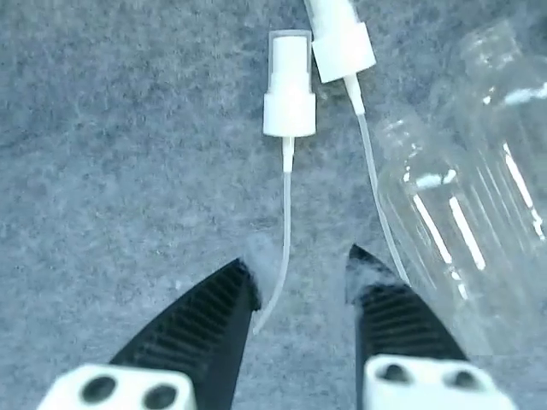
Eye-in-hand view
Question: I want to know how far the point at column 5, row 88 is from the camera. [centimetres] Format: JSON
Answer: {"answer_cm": 18.1}

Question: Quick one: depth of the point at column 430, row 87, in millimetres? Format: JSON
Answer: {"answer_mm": 166}

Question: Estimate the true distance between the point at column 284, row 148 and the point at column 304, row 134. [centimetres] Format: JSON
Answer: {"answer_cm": 1.9}

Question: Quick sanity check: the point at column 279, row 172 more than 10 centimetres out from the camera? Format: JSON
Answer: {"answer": true}

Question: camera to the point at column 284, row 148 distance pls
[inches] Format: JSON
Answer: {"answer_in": 7.1}

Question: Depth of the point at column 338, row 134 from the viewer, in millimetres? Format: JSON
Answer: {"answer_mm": 176}

